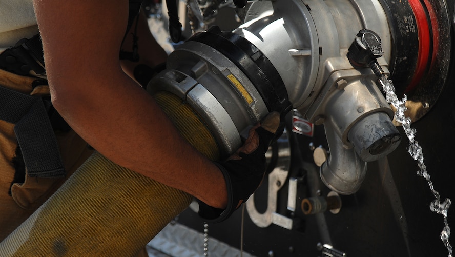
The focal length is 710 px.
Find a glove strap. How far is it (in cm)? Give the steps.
Position in the image: (216, 212)
Endpoints: (212, 222), (228, 173)
Size in pixels = sqrt((228 - 212)^2 + (222 - 173)^2) = 52 px
Real size ≈ 7.6 cm
Depth = focal length * real size / size in pixels = 710 * 7.6 / 52 = 103.8 cm
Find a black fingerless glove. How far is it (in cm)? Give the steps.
Position in the image: (240, 178)
Endpoints: (211, 221), (270, 133)
Size in pixels = sqrt((270 - 211)^2 + (221 - 133)^2) = 106 px
Real size ≈ 15.4 cm
Depth = focal length * real size / size in pixels = 710 * 15.4 / 106 = 103.2 cm
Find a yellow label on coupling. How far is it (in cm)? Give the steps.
Position in the image: (241, 88)
Endpoints: (229, 74), (251, 102)
Size in pixels = sqrt((251 - 229)^2 + (102 - 74)^2) = 36 px
Real size ≈ 5.2 cm
Depth = focal length * real size / size in pixels = 710 * 5.2 / 36 = 102.6 cm
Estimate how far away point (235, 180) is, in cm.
100.8
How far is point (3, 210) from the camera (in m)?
1.15
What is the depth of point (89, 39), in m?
0.87
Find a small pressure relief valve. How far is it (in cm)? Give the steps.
Position in the image: (366, 51)
Endpoints: (361, 30), (377, 77)
Size in pixels = sqrt((377 - 361)^2 + (77 - 30)^2) = 50 px
Real size ≈ 7.3 cm
Depth = focal length * real size / size in pixels = 710 * 7.3 / 50 = 103.7 cm
